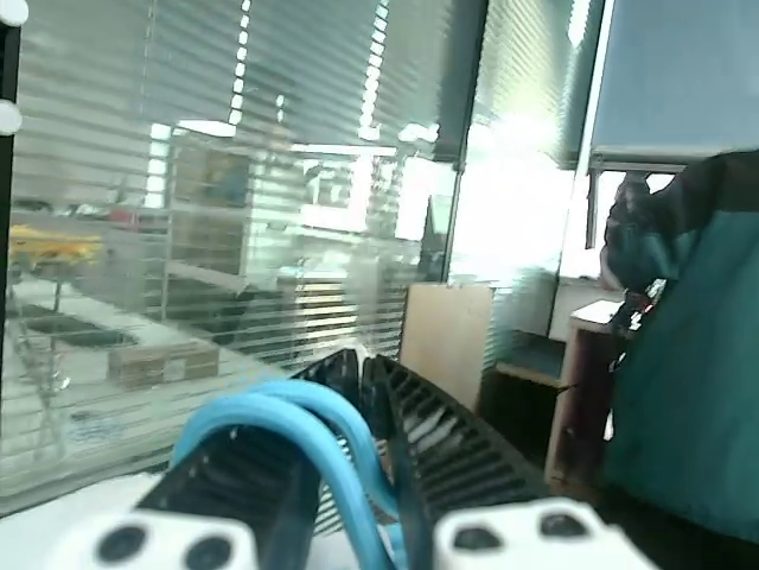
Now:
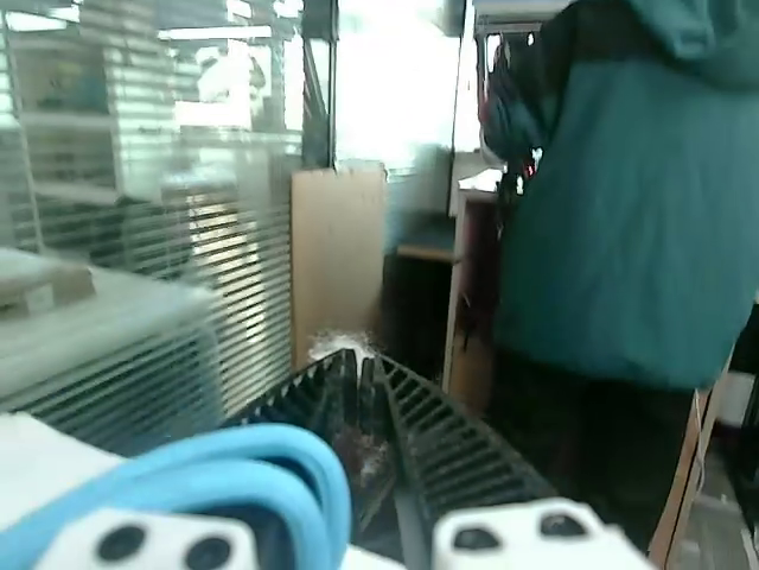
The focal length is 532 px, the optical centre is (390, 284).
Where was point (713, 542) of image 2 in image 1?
out of view
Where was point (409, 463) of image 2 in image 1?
on the gripper
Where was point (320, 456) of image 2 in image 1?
on the gripper
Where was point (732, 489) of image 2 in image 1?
out of view
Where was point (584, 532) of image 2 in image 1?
on the gripper
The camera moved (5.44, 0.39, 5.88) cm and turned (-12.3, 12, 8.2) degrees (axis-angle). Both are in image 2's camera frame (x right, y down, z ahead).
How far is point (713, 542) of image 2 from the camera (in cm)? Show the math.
Same point in image 1: out of view, so can't triangulate
Estimated depth ≈ 151.0 cm
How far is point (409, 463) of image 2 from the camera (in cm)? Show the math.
Same point in image 1: it moves with the camera, so can't triangulate
Estimated depth ≈ 9.6 cm
